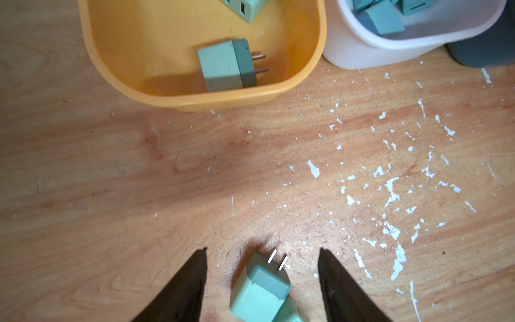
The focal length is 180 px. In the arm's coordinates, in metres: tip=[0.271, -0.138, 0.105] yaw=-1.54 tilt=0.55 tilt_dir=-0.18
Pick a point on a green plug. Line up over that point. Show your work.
Green plug: pixel (259, 292)
Spot straight below the gripper: (249, 214)
Gap right in the image ≈ 0.007 m
Gap up in the image ≈ -0.058 m
Image right, in the arm's axes = (cos(yaw), sin(yaw)) = (cos(-1.54), sin(-1.54)) = (0.031, -1.000)
Image up, in the arm's axes = (-sin(yaw), cos(yaw)) = (1.000, 0.031)
Move = gap right × image right + gap up × image up = 0.007 × (0.031, -1.000) + (-0.058) × (1.000, 0.031) = (-0.058, -0.009) m
New position = tip + move = (0.271, -0.138) + (-0.058, -0.009) = (0.213, -0.147) m
Distance to move = √((-0.058)² + (-0.009)²) = 0.059 m
Lined up before moving (within 0.02 m)? 0.059 ≥ 0.02, so no
